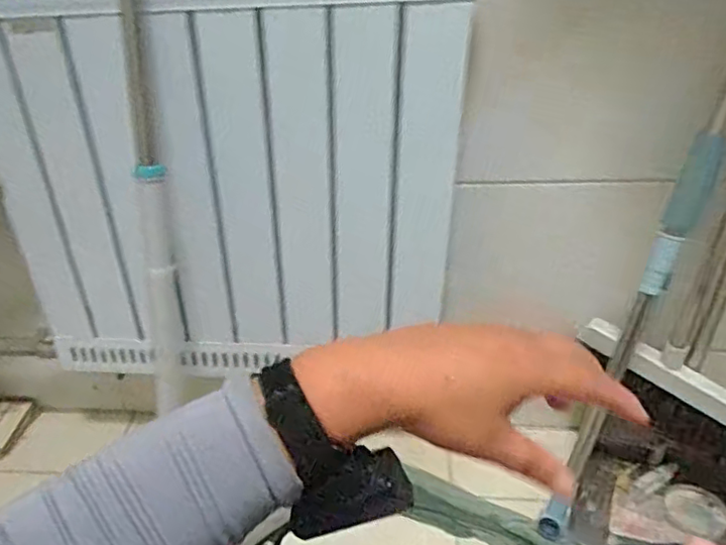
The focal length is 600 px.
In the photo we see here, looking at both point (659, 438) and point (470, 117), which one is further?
point (659, 438)

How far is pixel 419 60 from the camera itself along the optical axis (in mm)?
681

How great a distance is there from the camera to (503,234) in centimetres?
97.5

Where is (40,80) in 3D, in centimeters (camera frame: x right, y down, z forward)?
(-39.2, -23.5, 69.7)

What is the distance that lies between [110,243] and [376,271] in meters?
0.381

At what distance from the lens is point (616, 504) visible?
3.299 feet

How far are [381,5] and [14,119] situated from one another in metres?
0.466

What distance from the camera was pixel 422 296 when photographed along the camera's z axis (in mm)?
835

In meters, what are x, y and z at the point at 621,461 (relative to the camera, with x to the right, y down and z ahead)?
(0.431, 0.318, 1.064)

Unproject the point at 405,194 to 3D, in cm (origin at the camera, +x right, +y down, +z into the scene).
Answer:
(5.3, -9.9, 77.4)

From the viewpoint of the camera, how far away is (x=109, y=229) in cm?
82.4

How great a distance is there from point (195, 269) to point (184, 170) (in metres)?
0.160

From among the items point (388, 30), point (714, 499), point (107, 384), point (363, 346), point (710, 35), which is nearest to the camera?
point (363, 346)

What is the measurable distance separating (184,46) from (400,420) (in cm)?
51.9

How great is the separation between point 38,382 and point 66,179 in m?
0.509

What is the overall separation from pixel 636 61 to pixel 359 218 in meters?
0.388

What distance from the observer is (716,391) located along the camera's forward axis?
0.890 m

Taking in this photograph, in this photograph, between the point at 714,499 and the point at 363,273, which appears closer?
the point at 363,273

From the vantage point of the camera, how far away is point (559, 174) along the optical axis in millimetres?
835

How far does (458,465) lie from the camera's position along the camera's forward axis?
1056mm

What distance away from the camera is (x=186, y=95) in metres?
0.693

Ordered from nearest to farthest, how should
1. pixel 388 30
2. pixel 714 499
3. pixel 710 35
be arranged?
1. pixel 388 30
2. pixel 710 35
3. pixel 714 499

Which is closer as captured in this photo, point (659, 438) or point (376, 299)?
point (376, 299)
